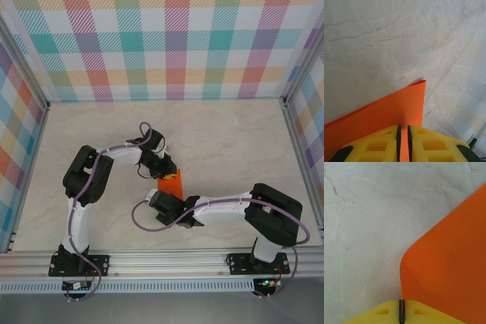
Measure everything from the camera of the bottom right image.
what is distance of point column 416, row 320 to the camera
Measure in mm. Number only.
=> 73
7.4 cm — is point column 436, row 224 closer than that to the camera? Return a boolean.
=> False
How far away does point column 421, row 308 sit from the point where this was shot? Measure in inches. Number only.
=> 3
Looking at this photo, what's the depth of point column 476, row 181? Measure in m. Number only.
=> 0.12
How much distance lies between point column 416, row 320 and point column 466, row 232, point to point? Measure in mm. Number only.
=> 61
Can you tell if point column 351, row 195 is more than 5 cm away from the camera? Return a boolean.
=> True
